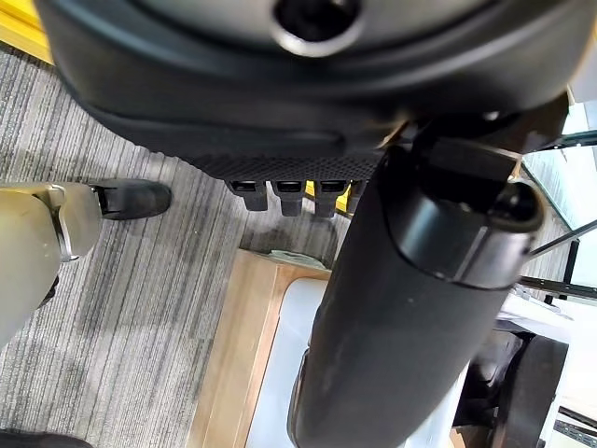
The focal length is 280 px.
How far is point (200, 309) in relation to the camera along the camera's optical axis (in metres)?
0.605

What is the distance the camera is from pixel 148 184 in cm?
50.6

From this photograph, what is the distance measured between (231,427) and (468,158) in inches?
23.62

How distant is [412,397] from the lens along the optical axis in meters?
0.083

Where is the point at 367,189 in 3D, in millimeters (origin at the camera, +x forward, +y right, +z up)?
(73, 14, 12)

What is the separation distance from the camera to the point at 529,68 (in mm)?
45

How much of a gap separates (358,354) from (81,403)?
26.67 inches

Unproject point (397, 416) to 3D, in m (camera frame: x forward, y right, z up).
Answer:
(0.088, 0.026, -0.056)

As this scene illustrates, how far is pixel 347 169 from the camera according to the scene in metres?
0.092

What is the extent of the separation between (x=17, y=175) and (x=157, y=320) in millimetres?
328

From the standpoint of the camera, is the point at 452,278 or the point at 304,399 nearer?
the point at 452,278

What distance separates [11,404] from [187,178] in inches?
19.14

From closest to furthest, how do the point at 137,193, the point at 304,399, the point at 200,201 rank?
the point at 304,399, the point at 137,193, the point at 200,201

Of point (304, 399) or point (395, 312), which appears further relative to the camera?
point (304, 399)

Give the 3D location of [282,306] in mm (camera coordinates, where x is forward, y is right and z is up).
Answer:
(494, -53, -123)

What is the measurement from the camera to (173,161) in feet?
1.774

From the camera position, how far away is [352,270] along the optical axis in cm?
7.7

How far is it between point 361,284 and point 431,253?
2.0 centimetres

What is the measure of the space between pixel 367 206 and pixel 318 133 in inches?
0.88

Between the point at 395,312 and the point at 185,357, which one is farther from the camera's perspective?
the point at 185,357

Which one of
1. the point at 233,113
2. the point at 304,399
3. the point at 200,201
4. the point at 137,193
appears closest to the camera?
the point at 233,113

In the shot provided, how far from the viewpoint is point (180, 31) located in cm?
4.1

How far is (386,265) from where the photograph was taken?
6.9 centimetres
